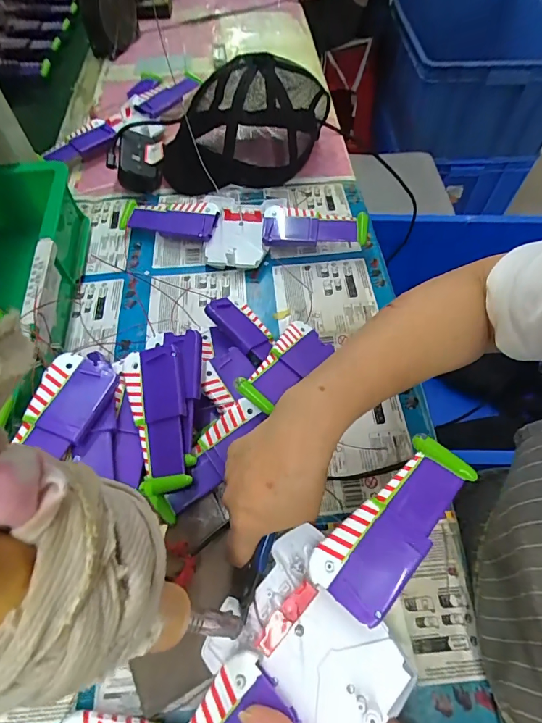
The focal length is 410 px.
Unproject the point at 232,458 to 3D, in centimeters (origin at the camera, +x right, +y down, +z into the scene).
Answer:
(-2.8, 7.2, 30.3)

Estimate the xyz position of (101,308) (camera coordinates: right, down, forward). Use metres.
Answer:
(-0.188, -0.059, 0.452)

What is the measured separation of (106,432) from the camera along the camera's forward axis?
12.78 inches

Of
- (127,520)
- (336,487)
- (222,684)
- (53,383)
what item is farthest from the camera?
(336,487)

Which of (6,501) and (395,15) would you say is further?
(395,15)

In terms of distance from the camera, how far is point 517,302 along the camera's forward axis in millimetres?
280

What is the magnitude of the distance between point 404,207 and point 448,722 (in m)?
0.712

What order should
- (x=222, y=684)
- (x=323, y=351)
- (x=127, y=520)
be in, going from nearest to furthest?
1. (x=127, y=520)
2. (x=222, y=684)
3. (x=323, y=351)

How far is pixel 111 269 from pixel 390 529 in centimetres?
40.6

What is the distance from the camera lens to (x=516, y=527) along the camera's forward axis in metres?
0.242

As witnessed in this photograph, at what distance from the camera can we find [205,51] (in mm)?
722

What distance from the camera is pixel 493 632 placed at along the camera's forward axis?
0.262 m

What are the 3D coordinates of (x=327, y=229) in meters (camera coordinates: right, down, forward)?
(0.064, -0.150, 0.461)

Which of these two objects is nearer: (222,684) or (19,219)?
(222,684)

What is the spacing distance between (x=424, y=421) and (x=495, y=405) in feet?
1.748

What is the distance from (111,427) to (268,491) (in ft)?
0.461

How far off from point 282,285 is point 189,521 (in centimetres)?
26.5

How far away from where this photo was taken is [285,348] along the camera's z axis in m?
0.387

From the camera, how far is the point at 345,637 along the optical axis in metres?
0.248

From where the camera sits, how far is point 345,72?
1232 mm

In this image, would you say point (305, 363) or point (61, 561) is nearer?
point (61, 561)

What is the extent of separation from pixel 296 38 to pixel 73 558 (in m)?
0.970

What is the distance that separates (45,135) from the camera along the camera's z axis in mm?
799
